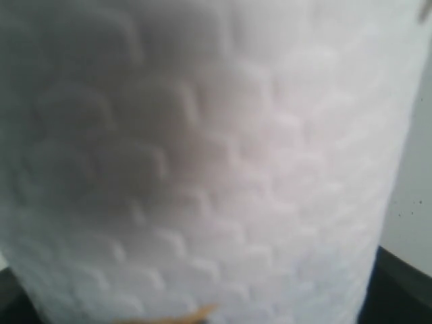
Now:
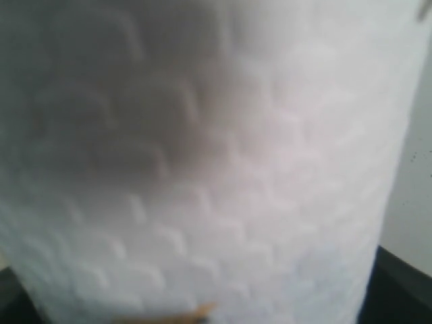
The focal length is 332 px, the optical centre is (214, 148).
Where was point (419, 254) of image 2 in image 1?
out of view
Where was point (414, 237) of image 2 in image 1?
out of view
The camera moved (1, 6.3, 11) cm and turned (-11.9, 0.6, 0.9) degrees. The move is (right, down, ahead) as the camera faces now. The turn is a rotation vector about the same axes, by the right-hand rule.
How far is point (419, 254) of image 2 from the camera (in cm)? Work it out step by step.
In image 1: out of view, so can't triangulate
Estimated depth ≈ 35.1 cm
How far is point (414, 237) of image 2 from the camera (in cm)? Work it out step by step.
In image 1: out of view, so can't triangulate
Estimated depth ≈ 34.9 cm
